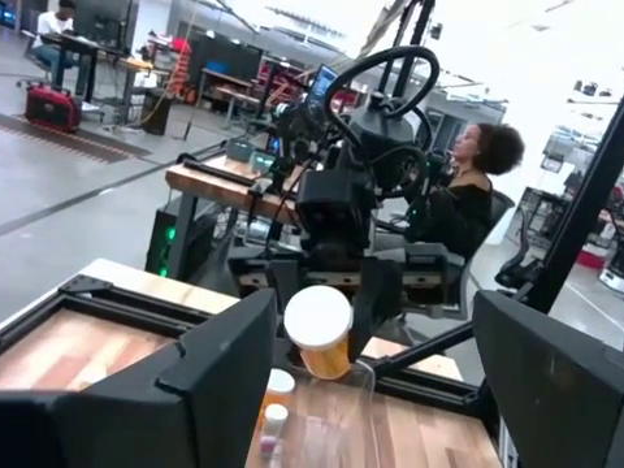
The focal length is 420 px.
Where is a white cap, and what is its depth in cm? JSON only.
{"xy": [317, 311], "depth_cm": 26.2}
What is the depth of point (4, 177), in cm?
327.6
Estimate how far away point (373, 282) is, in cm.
35.1
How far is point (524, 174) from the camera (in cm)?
525.2
